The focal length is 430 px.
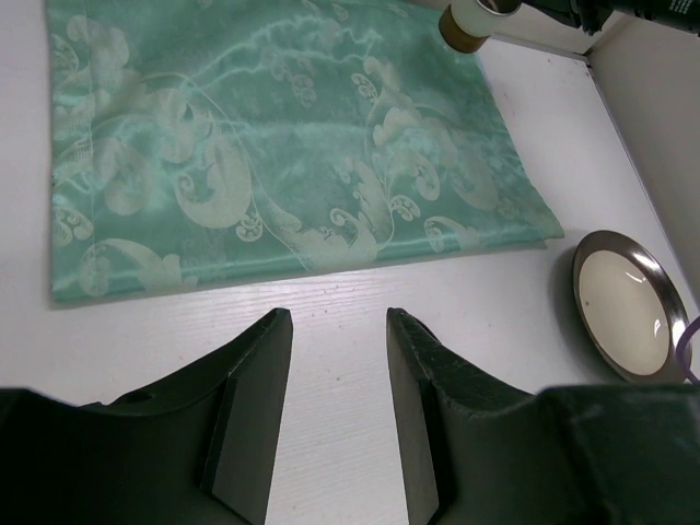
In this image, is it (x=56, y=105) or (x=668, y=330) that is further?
(x=668, y=330)

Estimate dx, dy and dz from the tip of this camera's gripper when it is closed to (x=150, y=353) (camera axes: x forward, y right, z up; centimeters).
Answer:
(17.9, -15.1, -4.9)

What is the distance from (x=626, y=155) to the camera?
2.477 feet

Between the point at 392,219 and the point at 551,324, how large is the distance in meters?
0.244

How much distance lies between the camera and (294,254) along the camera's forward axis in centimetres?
40.4

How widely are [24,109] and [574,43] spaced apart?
890 mm

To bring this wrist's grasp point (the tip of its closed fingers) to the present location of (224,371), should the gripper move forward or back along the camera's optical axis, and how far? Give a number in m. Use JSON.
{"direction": "back", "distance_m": 0.061}

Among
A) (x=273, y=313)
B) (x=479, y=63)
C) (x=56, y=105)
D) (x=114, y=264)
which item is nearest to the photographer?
(x=273, y=313)

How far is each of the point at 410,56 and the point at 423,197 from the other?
21.8cm

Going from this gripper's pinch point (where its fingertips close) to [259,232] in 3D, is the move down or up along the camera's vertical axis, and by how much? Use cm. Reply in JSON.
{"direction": "up", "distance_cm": 5.0}

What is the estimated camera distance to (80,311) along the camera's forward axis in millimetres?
318

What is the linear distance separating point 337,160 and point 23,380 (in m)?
0.338

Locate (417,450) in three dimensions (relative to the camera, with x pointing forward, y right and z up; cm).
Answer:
(8.3, 1.2, -3.5)

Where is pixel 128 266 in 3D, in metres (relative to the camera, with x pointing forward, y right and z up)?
(0.339, -0.179, 0.002)

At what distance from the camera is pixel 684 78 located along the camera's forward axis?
728 millimetres

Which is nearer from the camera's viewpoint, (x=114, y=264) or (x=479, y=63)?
(x=114, y=264)

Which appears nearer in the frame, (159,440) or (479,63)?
(159,440)

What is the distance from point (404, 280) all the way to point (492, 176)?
220 millimetres

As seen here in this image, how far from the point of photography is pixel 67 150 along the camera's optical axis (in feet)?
1.145

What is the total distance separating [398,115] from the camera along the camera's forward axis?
0.533m

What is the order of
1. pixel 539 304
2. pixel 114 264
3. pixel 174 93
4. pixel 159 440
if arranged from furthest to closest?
pixel 539 304, pixel 174 93, pixel 114 264, pixel 159 440

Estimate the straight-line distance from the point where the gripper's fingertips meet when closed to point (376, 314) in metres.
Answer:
0.279

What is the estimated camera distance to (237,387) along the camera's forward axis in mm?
83

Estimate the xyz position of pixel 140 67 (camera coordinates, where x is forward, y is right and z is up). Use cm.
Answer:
(40.4, -20.3, 19.2)

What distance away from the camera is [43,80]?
36.5 centimetres

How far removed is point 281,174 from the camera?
43.3cm

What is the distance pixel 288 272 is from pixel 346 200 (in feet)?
0.356
